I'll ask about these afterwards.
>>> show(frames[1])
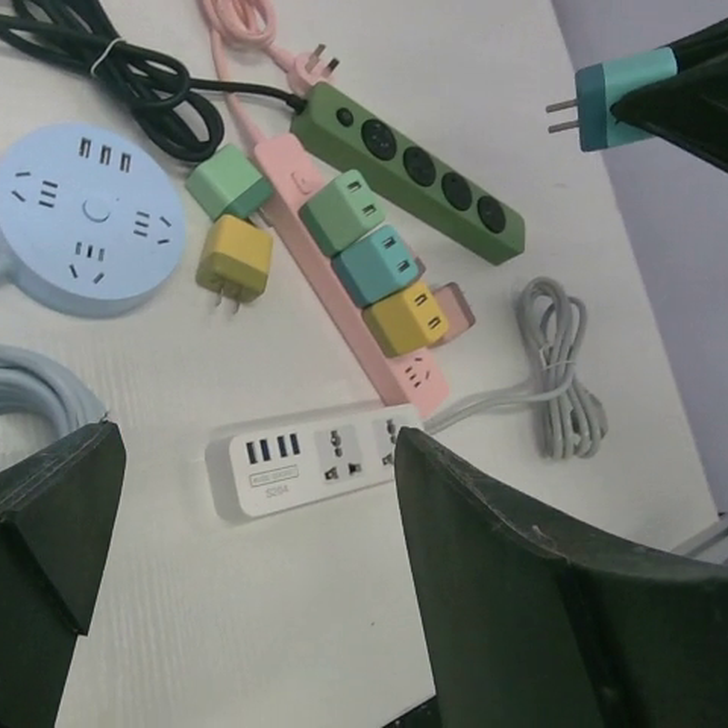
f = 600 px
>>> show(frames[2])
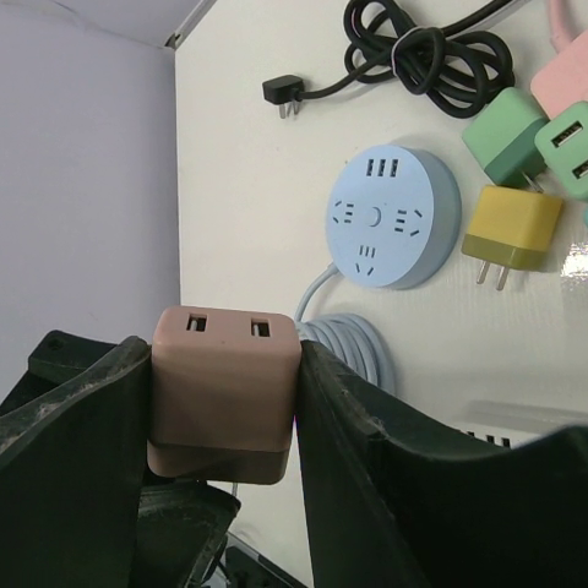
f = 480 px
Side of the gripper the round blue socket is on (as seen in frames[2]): right
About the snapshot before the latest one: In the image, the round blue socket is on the left.
